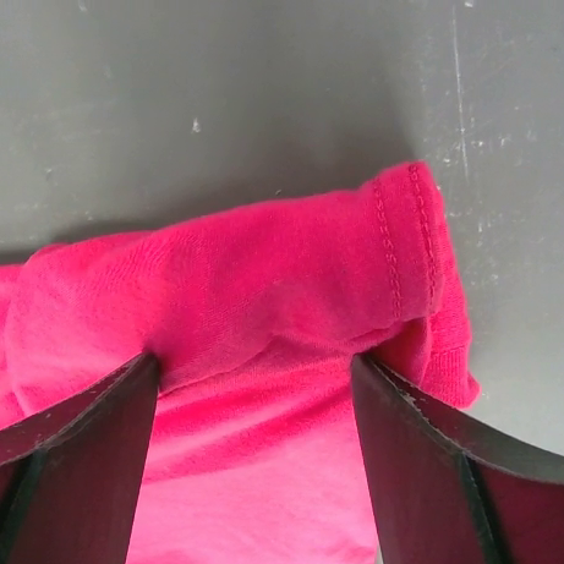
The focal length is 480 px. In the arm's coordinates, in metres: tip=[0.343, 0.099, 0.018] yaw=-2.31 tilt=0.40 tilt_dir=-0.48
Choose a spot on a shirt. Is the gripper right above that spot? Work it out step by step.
Shirt: pixel (244, 294)
Going straight down, the gripper lands at: (254, 362)
Gap right in the picture ≈ -0.002 m
Gap up in the picture ≈ 0.028 m
Picture right, in the arm's axes = (cos(yaw), sin(yaw)) = (cos(-2.31), sin(-2.31)) = (-0.674, -0.739)
Picture up, in the arm's axes = (-sin(yaw), cos(yaw)) = (0.739, -0.674)
Move = gap right × picture right + gap up × picture up = -0.002 × (-0.674, -0.739) + 0.028 × (0.739, -0.674) = (0.022, -0.017) m
Goal = tip + move = (0.343, 0.099) + (0.022, -0.017) = (0.365, 0.082) m
Length of the move = √(0.022² + (-0.017)²) = 0.028 m
Lined up (within 0.02 m)? 0.028 ≥ 0.02, so no
